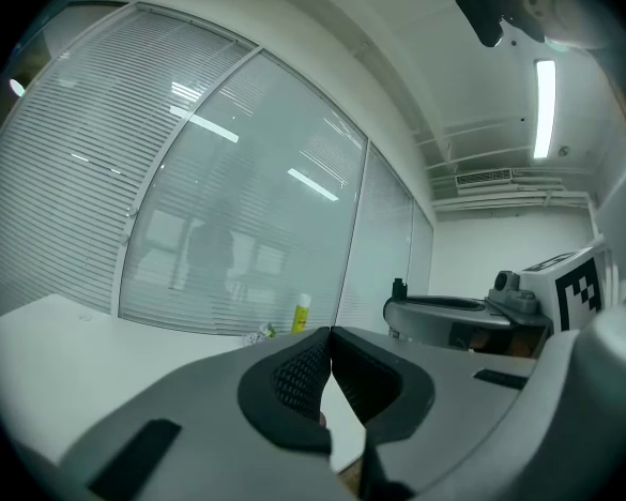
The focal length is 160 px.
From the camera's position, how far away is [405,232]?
1658mm

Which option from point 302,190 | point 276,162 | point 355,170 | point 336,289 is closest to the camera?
point 276,162

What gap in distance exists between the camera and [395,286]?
0.143 meters

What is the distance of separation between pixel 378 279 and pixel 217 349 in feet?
3.994

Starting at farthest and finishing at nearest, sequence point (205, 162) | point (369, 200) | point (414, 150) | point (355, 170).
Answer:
point (414, 150) > point (369, 200) > point (355, 170) > point (205, 162)

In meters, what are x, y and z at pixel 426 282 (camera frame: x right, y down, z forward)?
(1.853, 0.524, 2.268)

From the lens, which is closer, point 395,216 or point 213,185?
point 213,185

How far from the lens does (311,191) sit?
87.7 centimetres

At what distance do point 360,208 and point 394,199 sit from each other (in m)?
0.648

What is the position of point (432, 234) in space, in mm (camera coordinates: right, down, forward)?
(2169, -287, 2490)

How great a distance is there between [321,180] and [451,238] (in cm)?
285.4

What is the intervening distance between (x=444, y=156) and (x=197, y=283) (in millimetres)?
3424

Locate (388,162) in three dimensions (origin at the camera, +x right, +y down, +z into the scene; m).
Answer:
(0.756, -0.900, 1.411)

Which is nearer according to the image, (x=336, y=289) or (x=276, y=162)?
(x=276, y=162)

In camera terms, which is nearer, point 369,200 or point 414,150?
point 369,200

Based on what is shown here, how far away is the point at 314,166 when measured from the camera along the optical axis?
88.0 centimetres

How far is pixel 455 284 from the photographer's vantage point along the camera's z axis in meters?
2.116

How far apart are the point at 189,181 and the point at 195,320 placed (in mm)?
542

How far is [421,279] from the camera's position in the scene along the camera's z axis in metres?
2.059

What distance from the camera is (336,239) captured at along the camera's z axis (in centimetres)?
99.3

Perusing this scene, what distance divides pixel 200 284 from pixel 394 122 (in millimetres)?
2532

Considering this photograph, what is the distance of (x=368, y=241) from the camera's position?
3.930 feet

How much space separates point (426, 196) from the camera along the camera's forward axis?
7.336 ft
